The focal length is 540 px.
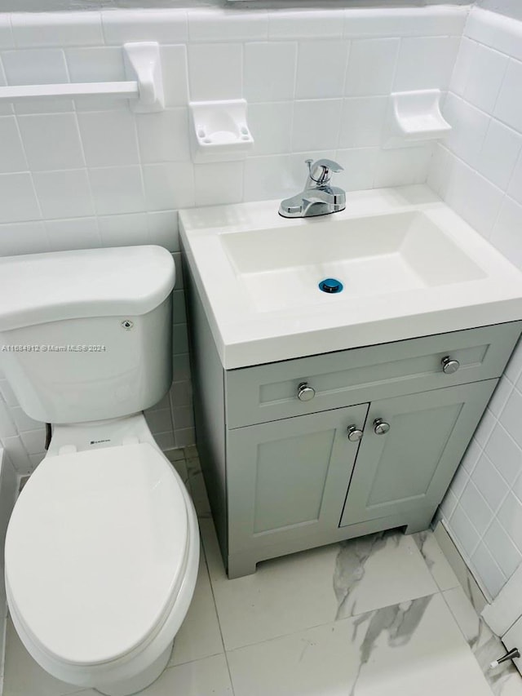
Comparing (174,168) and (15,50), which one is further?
(174,168)

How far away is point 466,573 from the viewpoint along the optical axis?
1420 millimetres

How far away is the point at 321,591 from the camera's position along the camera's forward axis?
1.42 m

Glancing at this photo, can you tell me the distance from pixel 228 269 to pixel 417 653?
104cm

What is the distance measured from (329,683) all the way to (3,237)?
4.08 ft

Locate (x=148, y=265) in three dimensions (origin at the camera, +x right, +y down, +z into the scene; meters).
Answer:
(-0.24, -0.17, 1.14)

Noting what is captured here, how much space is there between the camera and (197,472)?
5.47 ft

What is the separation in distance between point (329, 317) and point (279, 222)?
338 millimetres

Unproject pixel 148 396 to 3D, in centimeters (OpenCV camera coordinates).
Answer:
(-26, 11, 126)

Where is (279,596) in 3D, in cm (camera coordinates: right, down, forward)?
(5, 65, 141)

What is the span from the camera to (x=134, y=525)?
1043mm

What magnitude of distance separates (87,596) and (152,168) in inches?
33.2

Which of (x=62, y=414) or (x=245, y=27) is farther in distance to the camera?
(x=62, y=414)

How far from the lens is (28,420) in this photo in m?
1.45

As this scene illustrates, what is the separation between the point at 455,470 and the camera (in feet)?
4.54

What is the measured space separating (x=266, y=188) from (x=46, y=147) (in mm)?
472

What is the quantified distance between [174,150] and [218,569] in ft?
3.48

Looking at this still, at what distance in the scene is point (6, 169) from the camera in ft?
3.48

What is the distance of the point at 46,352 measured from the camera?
1101 mm

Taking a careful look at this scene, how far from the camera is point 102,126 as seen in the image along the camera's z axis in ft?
3.48
